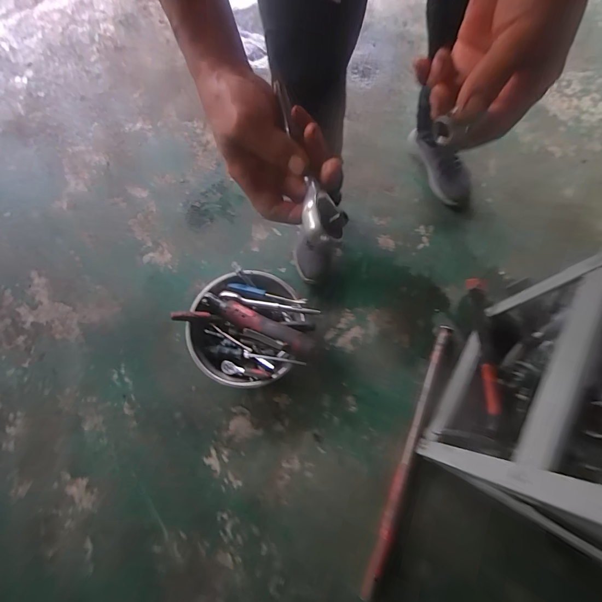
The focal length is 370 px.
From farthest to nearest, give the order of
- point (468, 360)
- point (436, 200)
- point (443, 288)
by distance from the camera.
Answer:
point (436, 200), point (443, 288), point (468, 360)

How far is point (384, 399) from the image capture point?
86.5 cm

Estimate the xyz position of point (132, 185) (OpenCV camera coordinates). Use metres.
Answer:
(-0.487, -0.334, 1.060)

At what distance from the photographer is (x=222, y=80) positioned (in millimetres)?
286

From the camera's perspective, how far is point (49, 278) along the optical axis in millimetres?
963

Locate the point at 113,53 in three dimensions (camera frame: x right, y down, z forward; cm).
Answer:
(-61.4, -81.1, 120.2)

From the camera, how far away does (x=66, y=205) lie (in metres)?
1.027

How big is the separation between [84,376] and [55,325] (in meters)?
0.163

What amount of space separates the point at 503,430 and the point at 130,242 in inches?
39.40

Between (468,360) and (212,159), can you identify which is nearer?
(468,360)

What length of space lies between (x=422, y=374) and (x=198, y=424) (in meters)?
0.540

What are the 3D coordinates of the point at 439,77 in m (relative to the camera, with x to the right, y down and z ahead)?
(0.096, -0.154, 0.254)

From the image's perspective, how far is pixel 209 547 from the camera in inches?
29.12

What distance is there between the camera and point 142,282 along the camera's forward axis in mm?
954

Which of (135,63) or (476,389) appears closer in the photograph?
(476,389)

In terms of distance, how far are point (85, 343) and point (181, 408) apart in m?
0.291

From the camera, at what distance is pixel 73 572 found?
2.388 ft

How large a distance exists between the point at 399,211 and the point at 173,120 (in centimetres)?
74.0

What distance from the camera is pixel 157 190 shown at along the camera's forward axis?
1050 mm

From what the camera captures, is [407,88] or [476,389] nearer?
[476,389]

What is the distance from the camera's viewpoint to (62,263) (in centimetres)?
98.3

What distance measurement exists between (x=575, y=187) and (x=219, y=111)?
1.184 meters

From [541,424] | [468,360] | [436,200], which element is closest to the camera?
[541,424]
